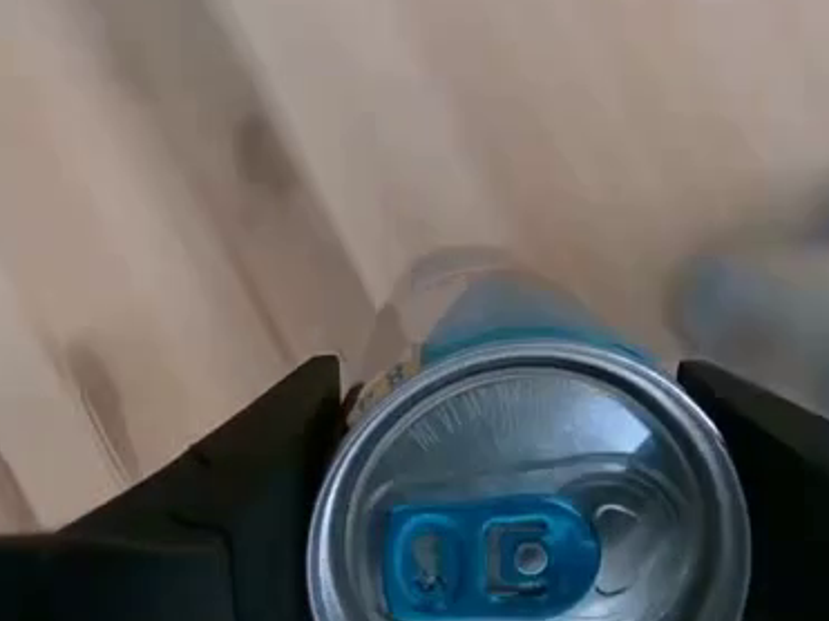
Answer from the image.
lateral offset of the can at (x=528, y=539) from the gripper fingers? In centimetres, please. 0.3 left
